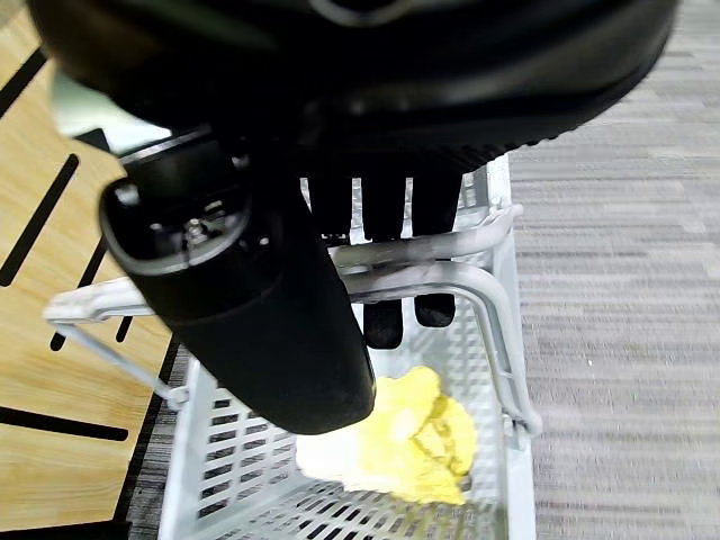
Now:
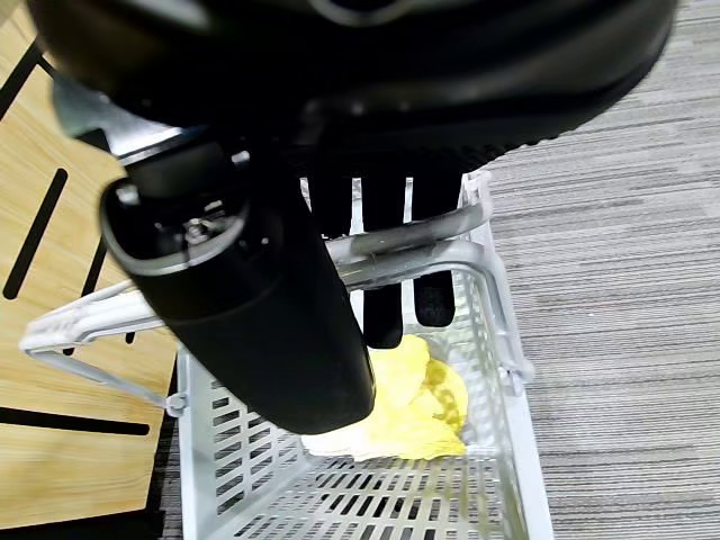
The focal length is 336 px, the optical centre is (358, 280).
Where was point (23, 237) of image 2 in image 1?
[25, 222]
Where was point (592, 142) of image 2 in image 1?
[602, 189]
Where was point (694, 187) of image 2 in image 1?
[697, 245]
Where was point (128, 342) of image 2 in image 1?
[118, 341]
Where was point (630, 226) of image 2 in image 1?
[634, 277]
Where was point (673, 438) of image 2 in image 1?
[661, 499]
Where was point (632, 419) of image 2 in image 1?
[623, 475]
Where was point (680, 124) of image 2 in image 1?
[687, 182]
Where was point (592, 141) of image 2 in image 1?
[602, 188]
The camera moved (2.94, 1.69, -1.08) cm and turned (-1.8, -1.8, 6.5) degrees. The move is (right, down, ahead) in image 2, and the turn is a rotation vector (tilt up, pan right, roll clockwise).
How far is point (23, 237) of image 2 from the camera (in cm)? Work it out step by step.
Same point in image 1: (25, 222)
Lens distortion: small
Without the rotation = (25, 222) rotated by (1.8, 1.8, -6.5) degrees = (39, 250)
Disparity in x = 39 - 23 = 16 px
Pixels from centre = 39 - 358 = -319 px
Depth = (focal length * move right - pixels from centre * move ahead) / disparity = (336 * 2.94 - (-319) * (-1.08)) / 16 = (987.84 - 344.52) / 16 = 643.32 / 16 = 40.2 cm
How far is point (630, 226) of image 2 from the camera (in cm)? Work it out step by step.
Same point in image 1: (634, 277)
Lens distortion: small
Without the rotation = (634, 277) rotated by (1.8, 1.8, -6.5) degrees = (650, 233)
Disparity in x = 650 - 630 = 20 px
Pixels from centre = 650 - 358 = 292 px
Depth = (focal length * move right - pixels from centre * move ahead) / disparity = (336 * 2.94 - 292 * (-1.08)) / 20 = (987.84 - (-315.36)) / 20 = 1303.2 / 20 = 65.2 cm
